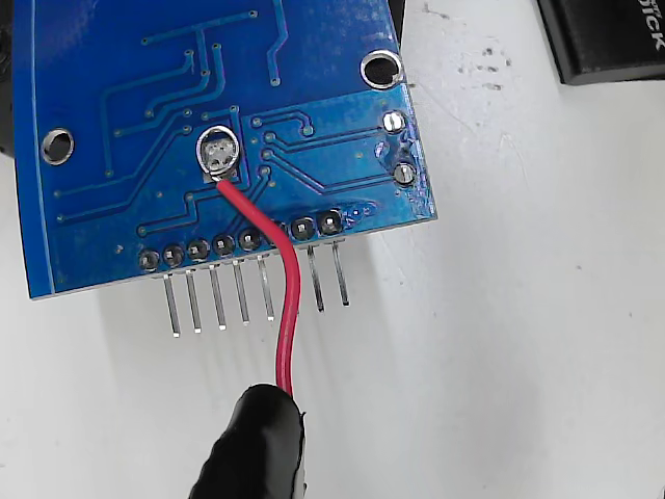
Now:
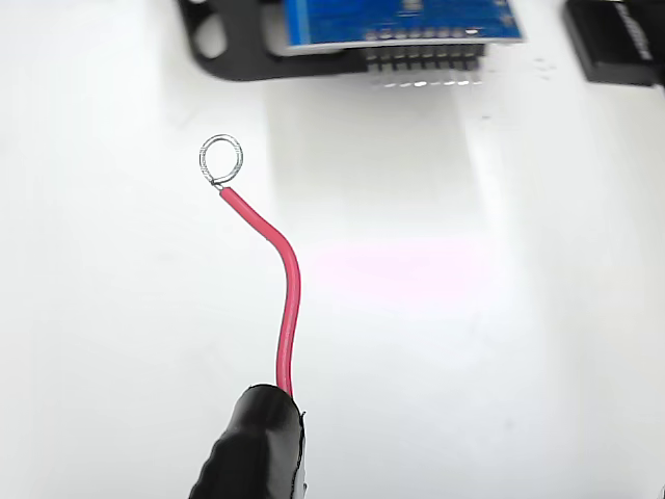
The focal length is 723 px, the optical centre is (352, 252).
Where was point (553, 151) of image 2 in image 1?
[508, 225]
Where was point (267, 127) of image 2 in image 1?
hidden
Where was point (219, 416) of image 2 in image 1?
out of view
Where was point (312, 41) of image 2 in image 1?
[55, 288]
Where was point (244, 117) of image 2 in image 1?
hidden
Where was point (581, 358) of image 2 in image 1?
out of view
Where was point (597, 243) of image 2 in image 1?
[569, 373]
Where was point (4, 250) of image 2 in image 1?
out of view
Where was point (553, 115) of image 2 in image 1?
[510, 158]
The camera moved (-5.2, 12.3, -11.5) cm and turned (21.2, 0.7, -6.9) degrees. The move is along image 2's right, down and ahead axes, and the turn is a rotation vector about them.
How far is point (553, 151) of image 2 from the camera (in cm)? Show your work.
Same point in image 1: (508, 225)
Lens distortion: too large to triangulate
Estimated depth ≈ 31.9 cm
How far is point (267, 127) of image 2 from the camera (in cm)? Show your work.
Same point in image 1: hidden, so can't triangulate
Estimated depth ≈ 32.5 cm
